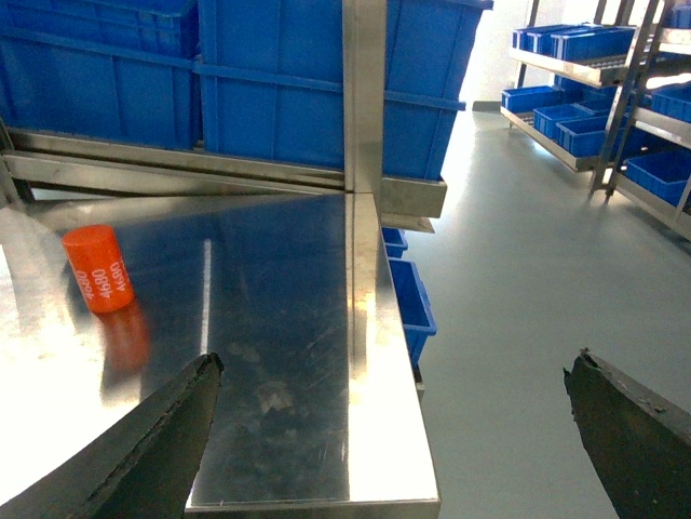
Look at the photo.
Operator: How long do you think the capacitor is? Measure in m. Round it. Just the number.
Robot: 0.09
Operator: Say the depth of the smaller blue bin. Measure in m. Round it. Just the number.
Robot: 1.26
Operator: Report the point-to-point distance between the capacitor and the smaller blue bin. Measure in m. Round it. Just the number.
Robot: 0.93
